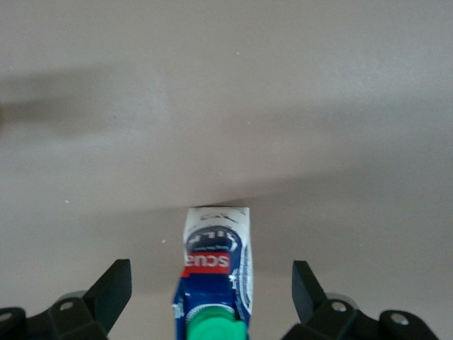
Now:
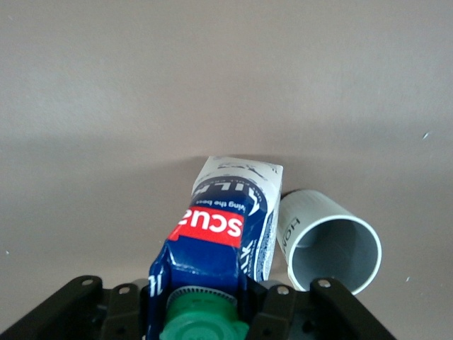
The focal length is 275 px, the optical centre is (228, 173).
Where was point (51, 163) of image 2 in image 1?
[267, 183]
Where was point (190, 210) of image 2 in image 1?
moved
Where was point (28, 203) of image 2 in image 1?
hidden
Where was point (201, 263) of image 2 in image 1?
moved
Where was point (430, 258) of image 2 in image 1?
out of view
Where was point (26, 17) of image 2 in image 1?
[255, 53]
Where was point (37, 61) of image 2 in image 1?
[261, 91]
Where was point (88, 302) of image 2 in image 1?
on the gripper
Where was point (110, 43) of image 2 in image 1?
[328, 69]
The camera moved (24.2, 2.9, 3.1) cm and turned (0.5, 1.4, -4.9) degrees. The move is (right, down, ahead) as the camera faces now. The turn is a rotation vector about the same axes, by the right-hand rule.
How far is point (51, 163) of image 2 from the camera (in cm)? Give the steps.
Same point in image 1: (267, 183)
Lens distortion: small
With the camera's turn undone = (267, 183) rotated by (-0.5, -1.4, 4.9) degrees = (259, 188)
Parallax in x = 259 - 51 = 208 px
Pixels from centre = 259 - 228 = 31 px
Depth = (focal length * move right - pixels from centre * move ahead) / parallax = (275 * 24.2 - 31 * 3.1) / 208 = (6655 - 96.1) / 208 = 6558.9 / 208 = 31.5 cm
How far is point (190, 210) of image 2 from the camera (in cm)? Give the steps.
Same point in image 1: it moved, so can't triangulate
Estimated depth ~ 13.8 cm
